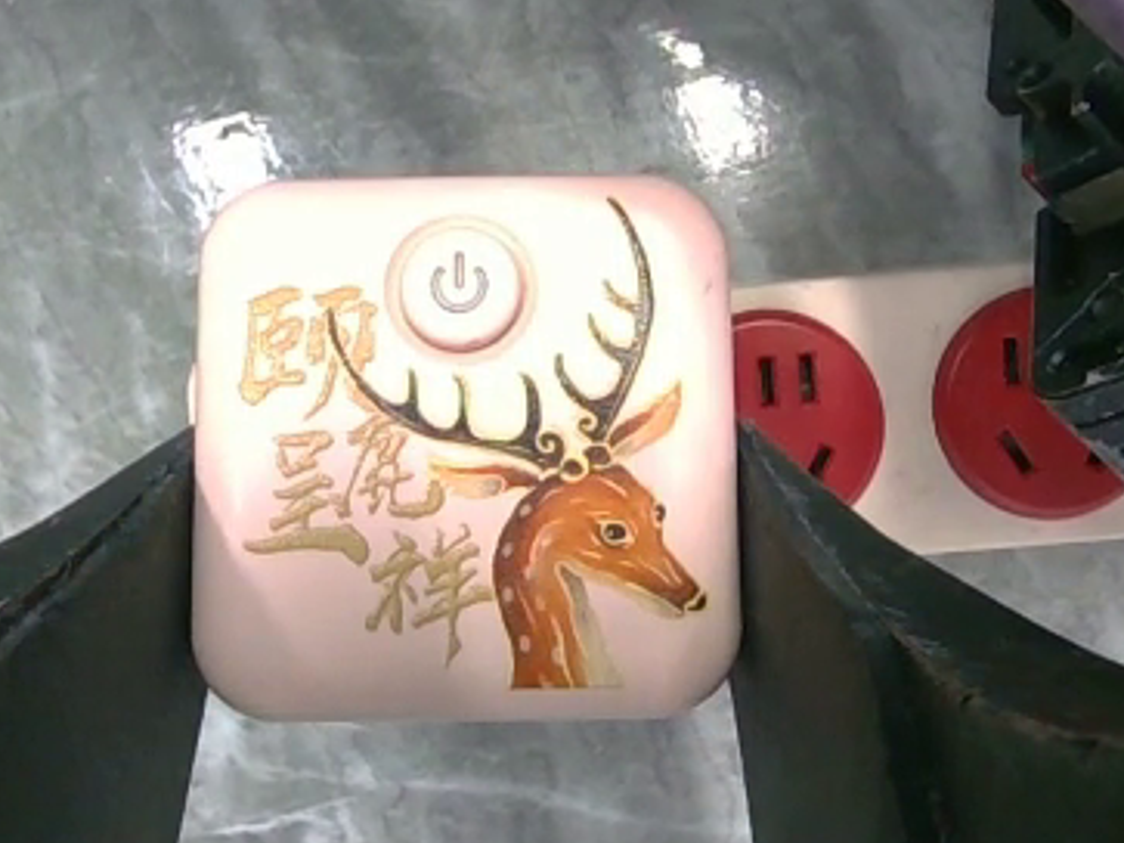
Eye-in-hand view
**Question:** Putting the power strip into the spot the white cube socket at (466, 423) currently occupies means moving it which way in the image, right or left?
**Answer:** Left

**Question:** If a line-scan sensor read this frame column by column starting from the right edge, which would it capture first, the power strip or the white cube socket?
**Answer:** The power strip

